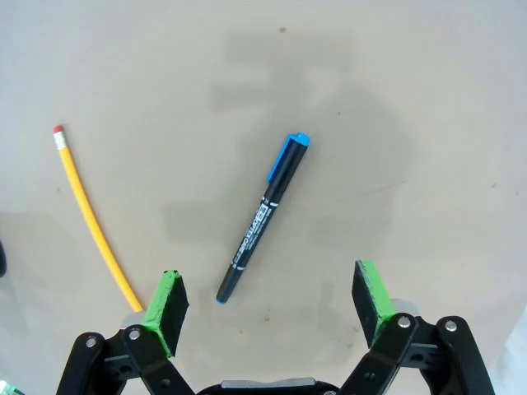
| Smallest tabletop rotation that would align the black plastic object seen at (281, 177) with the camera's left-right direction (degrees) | 65 |
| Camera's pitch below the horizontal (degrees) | 71 |
